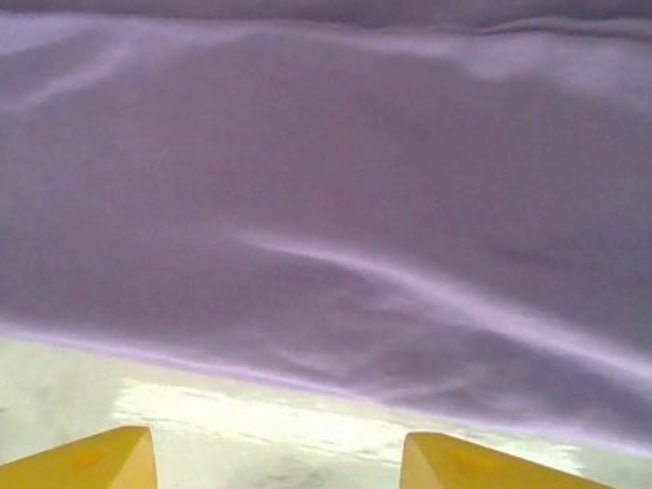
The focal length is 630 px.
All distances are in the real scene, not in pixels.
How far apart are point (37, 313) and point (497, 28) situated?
152mm

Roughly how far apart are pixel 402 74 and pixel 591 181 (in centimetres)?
5.2

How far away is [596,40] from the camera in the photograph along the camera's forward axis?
0.147 metres

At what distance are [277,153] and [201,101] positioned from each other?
0.025 metres

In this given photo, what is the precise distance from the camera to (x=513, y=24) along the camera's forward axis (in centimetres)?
14.9

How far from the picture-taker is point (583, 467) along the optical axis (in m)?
0.169

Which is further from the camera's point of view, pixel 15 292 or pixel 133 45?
pixel 15 292

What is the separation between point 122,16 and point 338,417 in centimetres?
12.5

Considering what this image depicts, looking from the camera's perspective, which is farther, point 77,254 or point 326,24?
point 77,254

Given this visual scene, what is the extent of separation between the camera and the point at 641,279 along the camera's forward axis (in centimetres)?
15.6

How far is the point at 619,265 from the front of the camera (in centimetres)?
15.6

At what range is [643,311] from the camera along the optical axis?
0.158m

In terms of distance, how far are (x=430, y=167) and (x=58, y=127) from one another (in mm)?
104

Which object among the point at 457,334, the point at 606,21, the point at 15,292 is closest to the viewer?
the point at 606,21

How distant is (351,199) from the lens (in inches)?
6.45

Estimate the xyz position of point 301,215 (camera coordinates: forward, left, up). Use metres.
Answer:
(0.167, 0.007, 0.008)

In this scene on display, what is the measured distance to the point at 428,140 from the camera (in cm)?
15.8

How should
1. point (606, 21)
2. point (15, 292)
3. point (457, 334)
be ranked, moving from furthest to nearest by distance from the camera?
point (15, 292)
point (457, 334)
point (606, 21)

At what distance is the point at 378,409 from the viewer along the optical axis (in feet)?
0.573

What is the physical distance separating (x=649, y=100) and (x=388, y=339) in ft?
0.277

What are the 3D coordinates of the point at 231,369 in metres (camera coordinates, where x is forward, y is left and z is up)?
(0.180, 0.027, -0.036)

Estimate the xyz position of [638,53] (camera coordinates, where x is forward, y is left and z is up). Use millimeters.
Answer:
(146, -71, 43)
